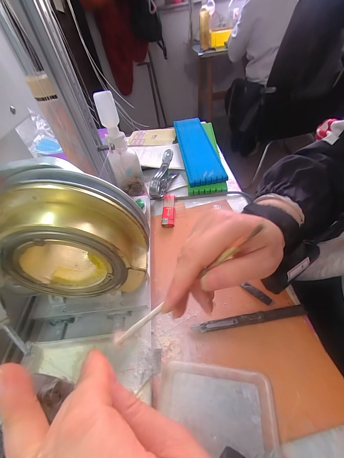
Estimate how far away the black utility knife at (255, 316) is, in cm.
24.5
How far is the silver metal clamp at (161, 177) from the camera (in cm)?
43.0
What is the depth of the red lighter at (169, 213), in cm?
39.3
